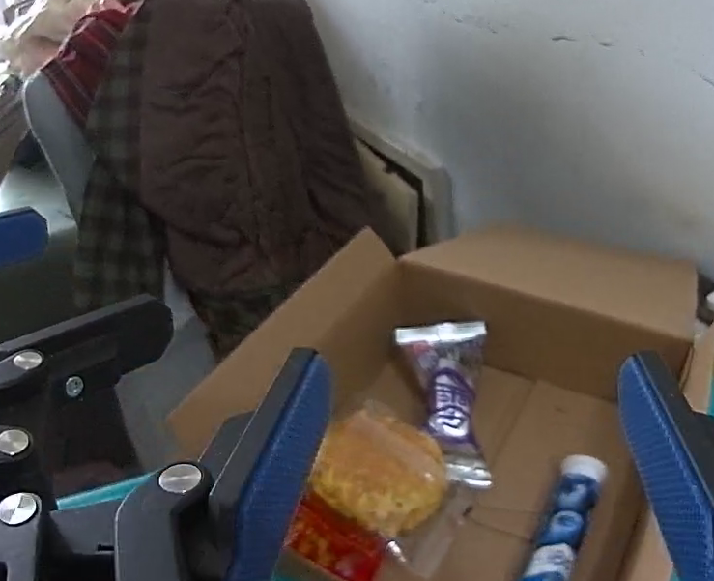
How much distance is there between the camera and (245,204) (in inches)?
32.86

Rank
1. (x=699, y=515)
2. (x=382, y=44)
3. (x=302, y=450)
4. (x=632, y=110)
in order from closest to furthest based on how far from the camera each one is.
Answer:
(x=699, y=515) → (x=302, y=450) → (x=632, y=110) → (x=382, y=44)

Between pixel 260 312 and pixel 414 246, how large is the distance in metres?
0.32

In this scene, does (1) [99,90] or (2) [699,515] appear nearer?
(2) [699,515]

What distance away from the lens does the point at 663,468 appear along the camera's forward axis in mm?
83

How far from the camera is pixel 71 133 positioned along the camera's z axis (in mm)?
725

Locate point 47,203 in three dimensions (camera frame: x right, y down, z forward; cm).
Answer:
(-81.3, -18.9, 139.1)

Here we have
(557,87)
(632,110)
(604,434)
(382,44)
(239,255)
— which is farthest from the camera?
(382,44)

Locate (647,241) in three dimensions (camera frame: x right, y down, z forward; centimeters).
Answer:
(32.3, -5.0, 60.8)

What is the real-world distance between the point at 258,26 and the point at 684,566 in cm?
86.0

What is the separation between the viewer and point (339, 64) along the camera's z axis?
3.679 ft

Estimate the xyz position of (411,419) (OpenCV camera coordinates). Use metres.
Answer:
(0.039, 0.098, 0.447)

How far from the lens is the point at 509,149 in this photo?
0.76 m

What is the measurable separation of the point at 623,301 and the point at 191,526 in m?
0.41

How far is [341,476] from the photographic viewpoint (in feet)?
1.12

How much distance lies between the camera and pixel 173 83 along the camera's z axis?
2.419ft

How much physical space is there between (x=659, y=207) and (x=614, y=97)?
13.1cm

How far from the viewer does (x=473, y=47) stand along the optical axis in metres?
0.74

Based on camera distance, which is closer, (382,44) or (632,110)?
(632,110)

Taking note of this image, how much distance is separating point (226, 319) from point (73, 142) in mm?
335

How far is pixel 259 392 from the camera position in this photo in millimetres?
362

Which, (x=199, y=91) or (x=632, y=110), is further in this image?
(x=199, y=91)

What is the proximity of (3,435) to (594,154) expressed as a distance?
656mm
